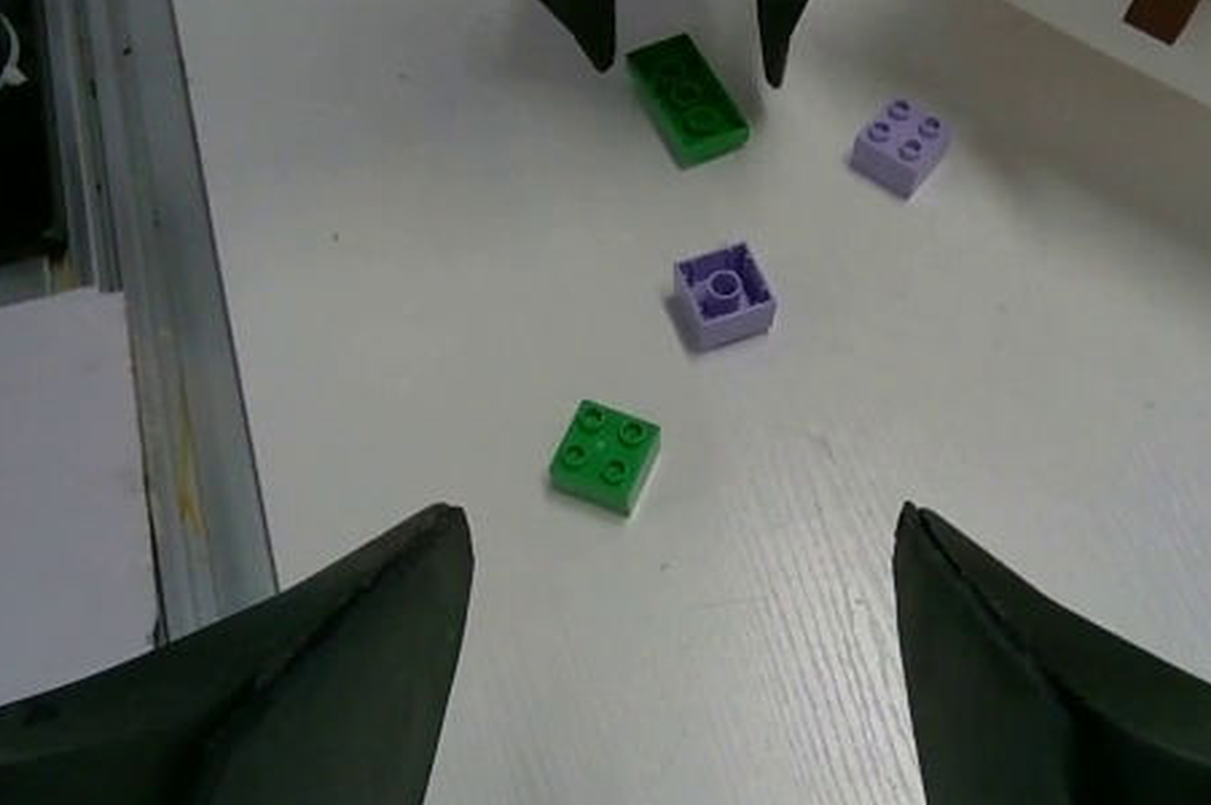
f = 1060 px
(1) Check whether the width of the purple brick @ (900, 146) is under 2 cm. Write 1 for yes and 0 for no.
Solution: 0
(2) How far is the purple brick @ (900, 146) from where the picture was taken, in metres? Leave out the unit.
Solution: 0.45
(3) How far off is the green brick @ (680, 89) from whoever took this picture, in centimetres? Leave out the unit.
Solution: 47
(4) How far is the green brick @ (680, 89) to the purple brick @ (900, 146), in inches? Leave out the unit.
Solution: 4
